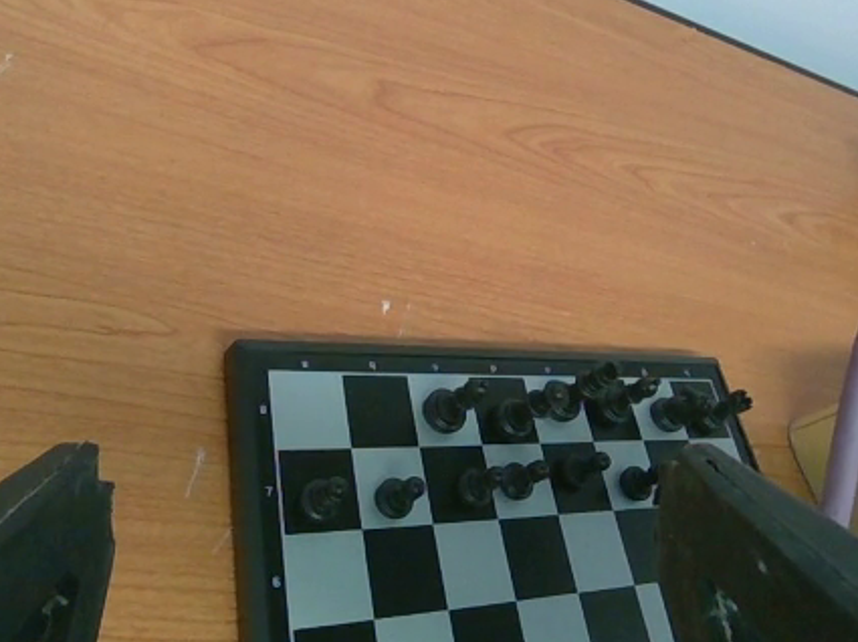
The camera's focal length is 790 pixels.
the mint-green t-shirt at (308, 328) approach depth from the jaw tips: mint-green t-shirt not visible
the board at (342, 570) forward distance from tips along the gripper's axis: 13.7 cm
